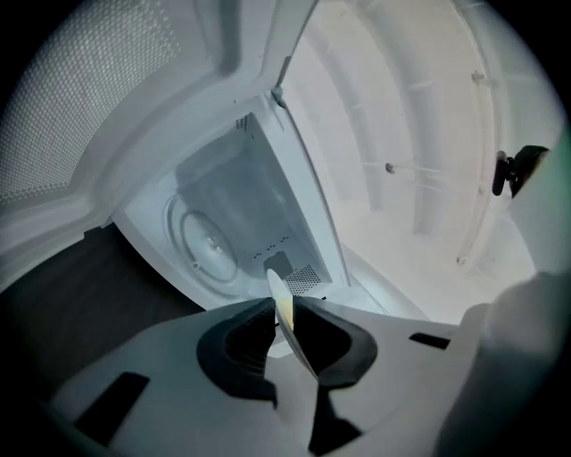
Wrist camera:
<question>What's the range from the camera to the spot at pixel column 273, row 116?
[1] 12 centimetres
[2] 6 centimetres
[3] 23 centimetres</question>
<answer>[1] 12 centimetres</answer>
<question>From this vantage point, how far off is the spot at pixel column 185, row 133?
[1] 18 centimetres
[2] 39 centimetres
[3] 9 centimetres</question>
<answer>[3] 9 centimetres</answer>
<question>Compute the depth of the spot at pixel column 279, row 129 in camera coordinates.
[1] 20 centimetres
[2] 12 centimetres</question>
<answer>[2] 12 centimetres</answer>
